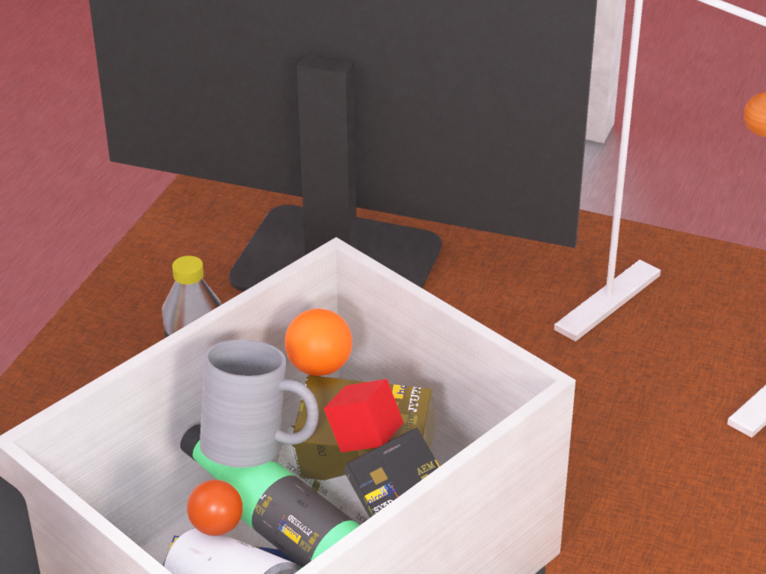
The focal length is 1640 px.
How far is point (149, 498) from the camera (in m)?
1.542
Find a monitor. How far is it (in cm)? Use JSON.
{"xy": [358, 115], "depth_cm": 177.8}
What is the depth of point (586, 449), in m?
1.673
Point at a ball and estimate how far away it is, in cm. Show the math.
Position in the image: (215, 507)
Edge pixels: (187, 507), (242, 507)
Apparent size = 242 - 187 = 55 px
True size ~ 4.6 cm
Depth = focal length * true size / apparent size = 1640 * 4.6 / 55 = 137.2 cm
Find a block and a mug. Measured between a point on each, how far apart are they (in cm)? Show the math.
Block: pixel (363, 415), depth ~ 142.3 cm
Mug: pixel (247, 403), depth ~ 142.3 cm
Gap in the image plane ~ 10.1 cm
Depth gap = 142.3 - 142.3 = 0.0 cm
Straight-line distance = sqrt(gap in the image plane**2 + depth gap**2) = sqrt(10.1**2 + 0.0**2) = 10.1 cm
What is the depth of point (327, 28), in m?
1.724
